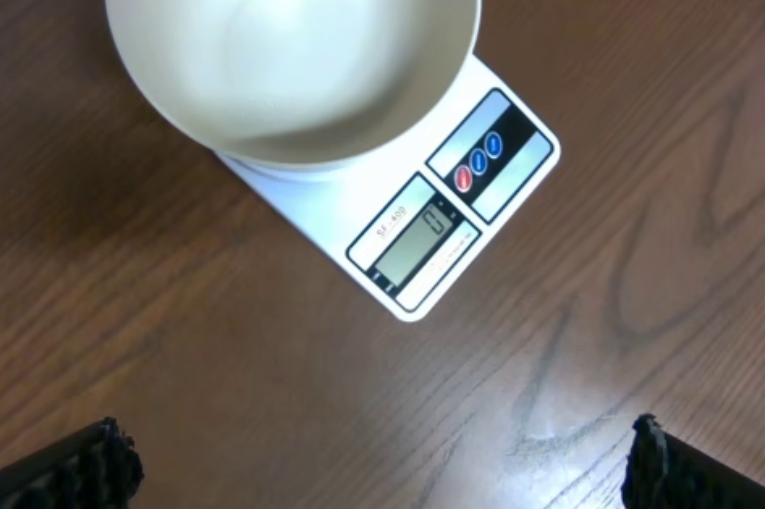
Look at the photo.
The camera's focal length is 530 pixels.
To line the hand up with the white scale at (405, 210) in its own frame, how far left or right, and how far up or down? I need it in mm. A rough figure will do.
The gripper should go 13 mm right and 33 mm down.
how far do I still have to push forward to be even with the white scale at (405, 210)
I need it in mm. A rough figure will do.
I'd say 229 mm.
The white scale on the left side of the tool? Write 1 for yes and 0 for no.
0
